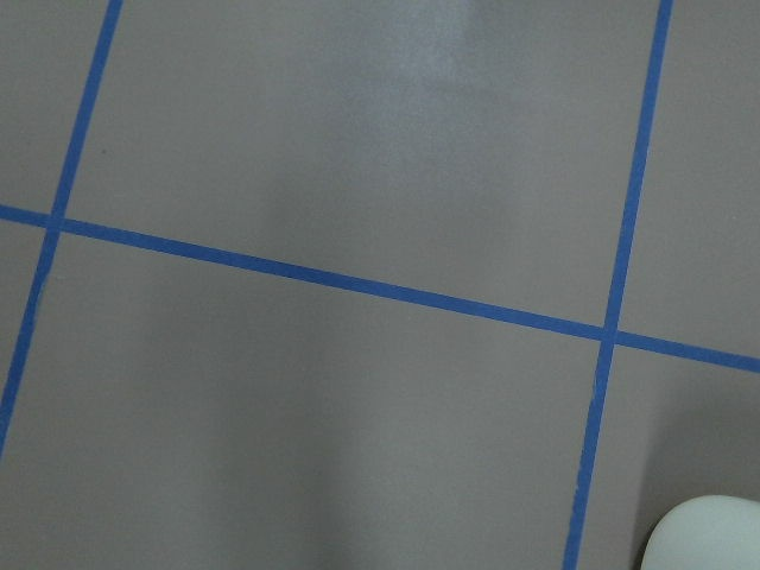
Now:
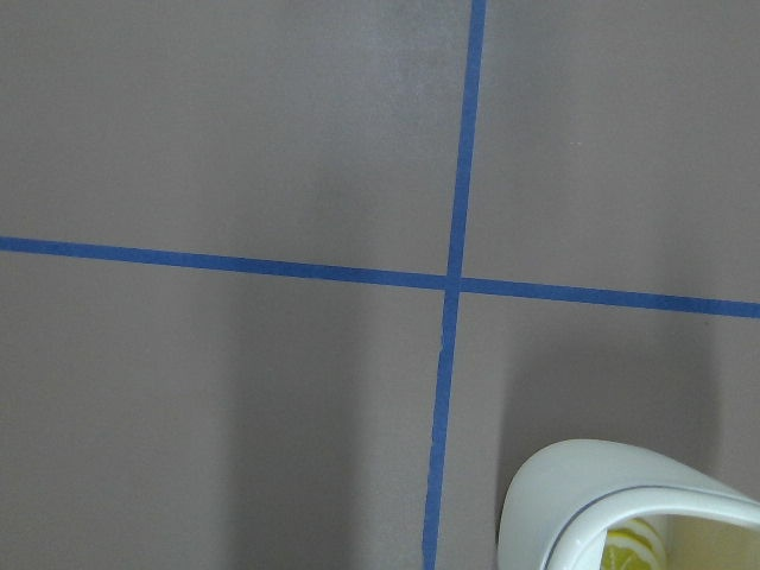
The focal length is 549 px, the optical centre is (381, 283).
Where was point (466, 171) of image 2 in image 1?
[629, 231]
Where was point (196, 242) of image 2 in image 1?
[365, 268]
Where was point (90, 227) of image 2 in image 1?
[260, 241]
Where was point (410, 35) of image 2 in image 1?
[587, 97]
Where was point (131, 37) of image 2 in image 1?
[319, 60]
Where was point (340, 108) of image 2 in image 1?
[516, 157]
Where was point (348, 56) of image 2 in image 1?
[528, 109]
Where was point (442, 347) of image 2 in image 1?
[594, 395]
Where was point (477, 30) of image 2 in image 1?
[649, 101]
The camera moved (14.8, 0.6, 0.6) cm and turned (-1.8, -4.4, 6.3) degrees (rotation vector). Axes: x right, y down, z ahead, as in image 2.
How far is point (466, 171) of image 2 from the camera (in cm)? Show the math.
In image 1: (629, 231)
Lens distortion: small
With the camera's turn undone = (629, 231) rotated by (1.8, 4.4, -6.3) degrees = (674, 181)
Parallax in x = 674 − 466 = 208 px
Pixels from centre = 674 − 381 = 293 px
Depth = (focal length × move right − pixels from centre × move ahead) ÷ parallax = (549 × 14.8 − 293 × 0.6) ÷ 208 = (8125.2 − 175.8) ÷ 208 = 7949.4 ÷ 208 = 38.2 cm
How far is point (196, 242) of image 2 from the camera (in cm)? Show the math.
In image 1: (365, 268)
Lens distortion: small
With the camera's turn undone = (365, 268) rotated by (1.8, 4.4, -6.3) degrees = (405, 250)
Parallax in x = 405 − 196 = 209 px
Pixels from centre = 405 − 381 = 24 px
Depth = (focal length × move right − pixels from centre × move ahead) ÷ parallax = (549 × 14.8 − 24 × 0.6) ÷ 209 = (8125.2 − 14.4) ÷ 209 = 8110.8 ÷ 209 = 38.8 cm
